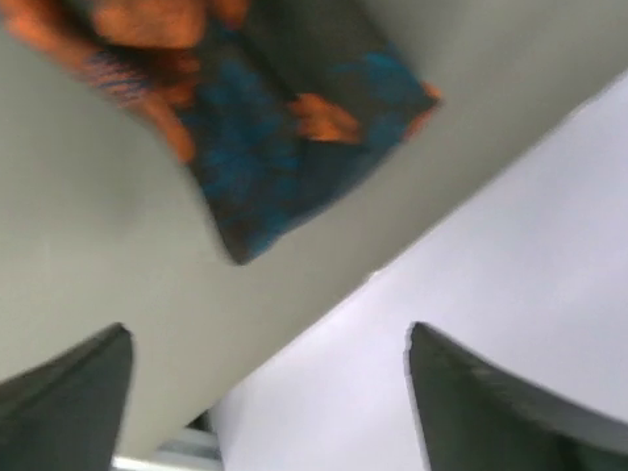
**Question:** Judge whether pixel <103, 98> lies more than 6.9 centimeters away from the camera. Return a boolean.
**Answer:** True

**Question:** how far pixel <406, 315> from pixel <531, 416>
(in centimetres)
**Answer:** The distance is about 16.8 centimeters.

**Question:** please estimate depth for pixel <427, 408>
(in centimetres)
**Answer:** 13.0 centimeters or so.

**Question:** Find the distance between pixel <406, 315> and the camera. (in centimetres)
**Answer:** I'd say 25.3 centimeters.

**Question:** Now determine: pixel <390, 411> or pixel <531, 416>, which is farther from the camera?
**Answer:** Pixel <390, 411> is more distant.

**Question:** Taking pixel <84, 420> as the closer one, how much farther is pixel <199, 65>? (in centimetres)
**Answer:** Something like 2.5 centimeters.

